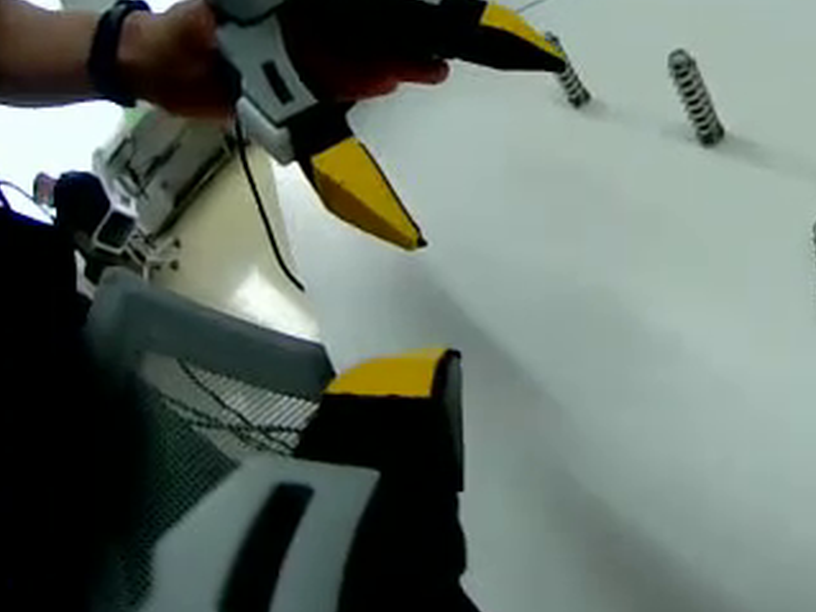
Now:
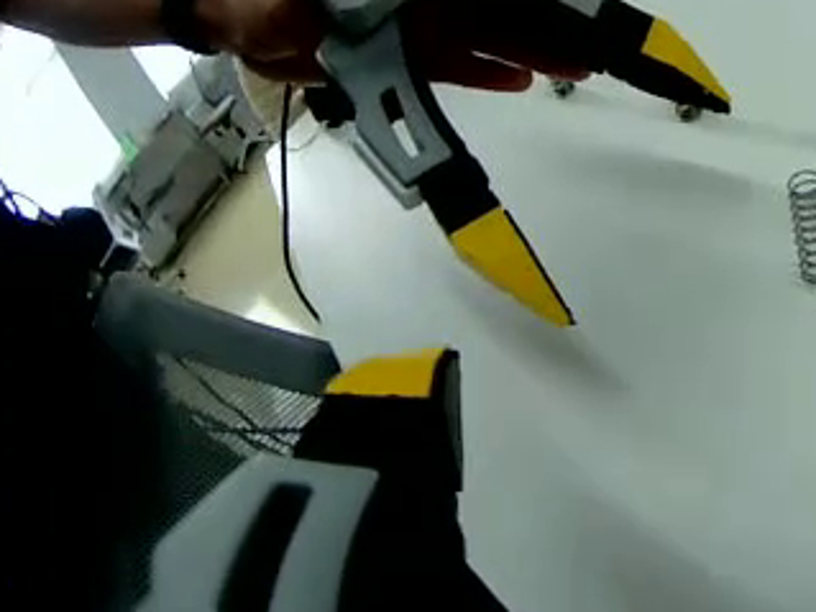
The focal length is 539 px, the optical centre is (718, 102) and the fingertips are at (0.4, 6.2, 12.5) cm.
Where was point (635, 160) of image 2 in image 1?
[655, 181]
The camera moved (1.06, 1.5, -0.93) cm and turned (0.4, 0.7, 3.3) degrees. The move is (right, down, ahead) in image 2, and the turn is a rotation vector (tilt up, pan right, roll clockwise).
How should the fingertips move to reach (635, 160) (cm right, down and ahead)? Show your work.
In image 1: (655, 181)
Lens distortion: small
Corrected for the turn = (655, 181) rotated by (-0.4, -0.7, -3.3) degrees = (653, 189)
Disparity in y = 189 - 160 = 29 px
Pixels from centre = 189 - 102 = 87 px
Depth = (focal length * move down - pixels from centre * move ahead) / disparity = (539 * 1.5 - 87 * (-0.93)) / 29 = (808.5 - (-80.91)) / 29 = 889.41 / 29 = 30.7 cm
Right of the camera = (x - centre x) * depth / focal length = (635 - 718) * 30.7 / 539 = -4.7 cm
Down from the camera = (y - centre y) * depth / focal length = (160 - 102) * 30.7 / 539 = 3.3 cm
Offset = (right, down, depth) - fingertips = (-4.7, 3.3, 30.7) - (0.4, 6.2, 12.5) = (-5.1, -2.9, 18.2) cm
If I closed now, would that point be between the fingertips? no
